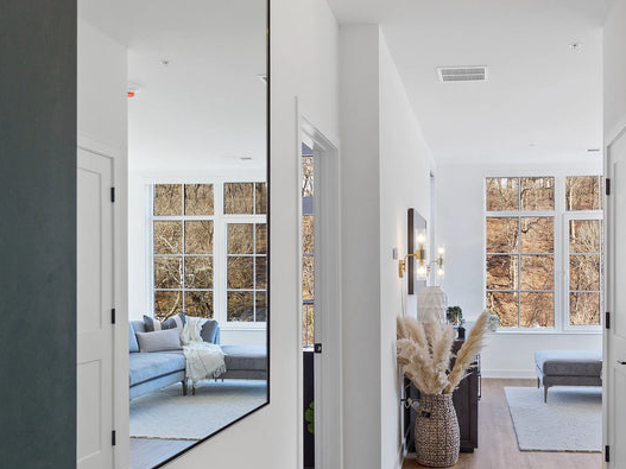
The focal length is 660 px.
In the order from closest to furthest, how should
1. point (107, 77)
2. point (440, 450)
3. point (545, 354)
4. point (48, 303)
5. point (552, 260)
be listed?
point (48, 303) → point (107, 77) → point (440, 450) → point (545, 354) → point (552, 260)

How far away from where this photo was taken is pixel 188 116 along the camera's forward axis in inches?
74.7

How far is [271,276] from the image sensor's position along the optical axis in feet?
8.09

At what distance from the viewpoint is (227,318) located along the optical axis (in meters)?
1.98

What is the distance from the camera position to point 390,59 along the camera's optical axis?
14.5ft

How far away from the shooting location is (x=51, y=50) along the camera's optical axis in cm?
85

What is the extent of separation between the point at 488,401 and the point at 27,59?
6792 millimetres

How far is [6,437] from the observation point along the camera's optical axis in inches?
29.0

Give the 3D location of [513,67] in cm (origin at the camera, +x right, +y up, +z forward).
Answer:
(139, 115, 457)

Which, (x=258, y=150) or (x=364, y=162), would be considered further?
(x=364, y=162)

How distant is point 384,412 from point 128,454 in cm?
248

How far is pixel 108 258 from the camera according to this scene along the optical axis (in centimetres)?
143

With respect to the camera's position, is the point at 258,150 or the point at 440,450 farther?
the point at 440,450

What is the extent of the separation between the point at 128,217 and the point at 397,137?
11.4 feet

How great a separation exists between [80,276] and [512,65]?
12.8 feet

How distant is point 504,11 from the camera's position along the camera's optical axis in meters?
3.62

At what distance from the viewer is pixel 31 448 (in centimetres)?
78

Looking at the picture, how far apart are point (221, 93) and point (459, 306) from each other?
22.2ft

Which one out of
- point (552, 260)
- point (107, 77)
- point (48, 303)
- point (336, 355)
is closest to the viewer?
point (48, 303)

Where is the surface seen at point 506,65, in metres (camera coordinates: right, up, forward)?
(1.34, 1.15, 4.55)

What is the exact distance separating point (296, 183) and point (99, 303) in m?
1.56

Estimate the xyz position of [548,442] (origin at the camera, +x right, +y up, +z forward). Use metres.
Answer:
(1.90, -1.68, 5.08)

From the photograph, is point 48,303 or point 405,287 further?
point 405,287
